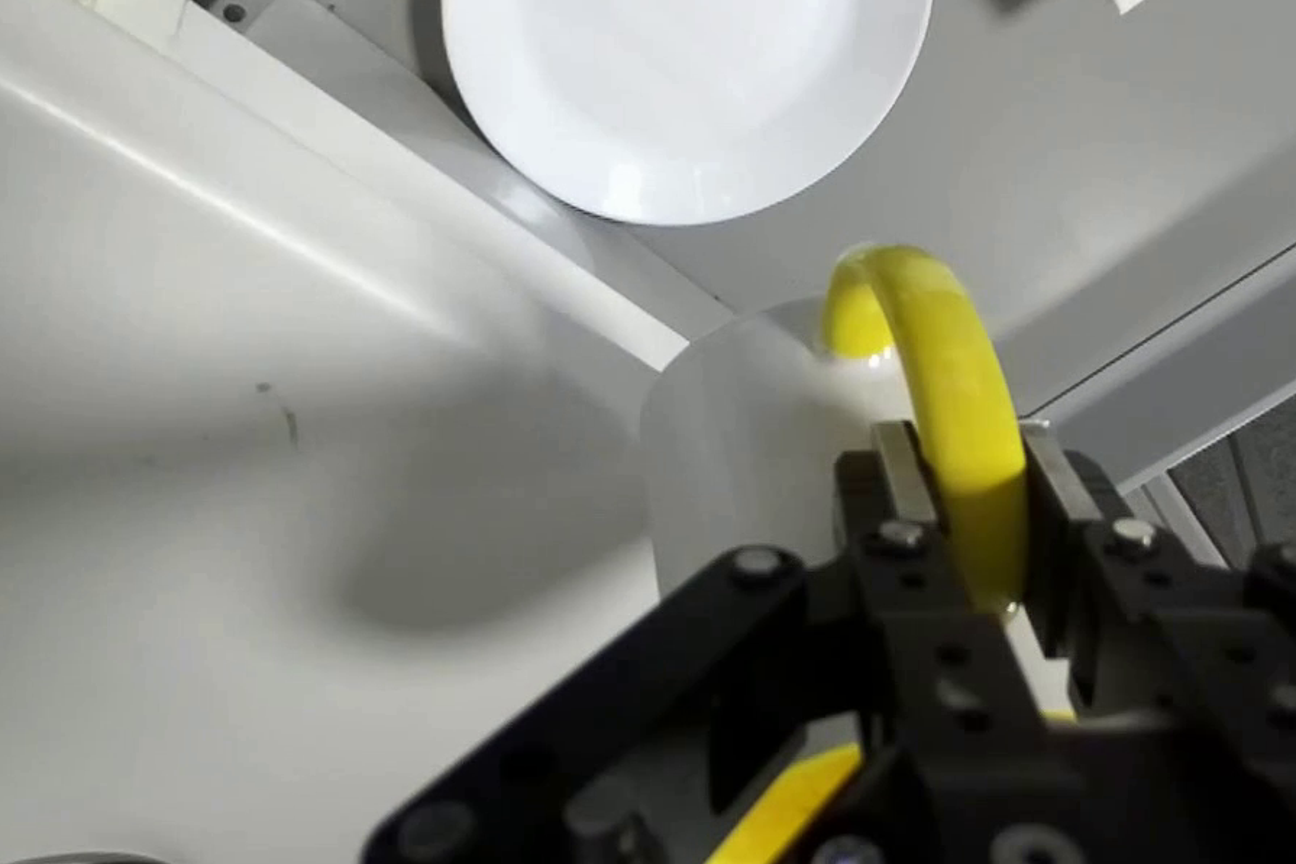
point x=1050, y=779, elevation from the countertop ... 6 inches.
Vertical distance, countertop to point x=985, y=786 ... 6 inches.
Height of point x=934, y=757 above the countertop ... 6 inches.
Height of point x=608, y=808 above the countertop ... 6 inches.
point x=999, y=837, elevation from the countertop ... 6 inches.
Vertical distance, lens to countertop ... 7 inches.
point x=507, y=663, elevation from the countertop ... 0 inches.
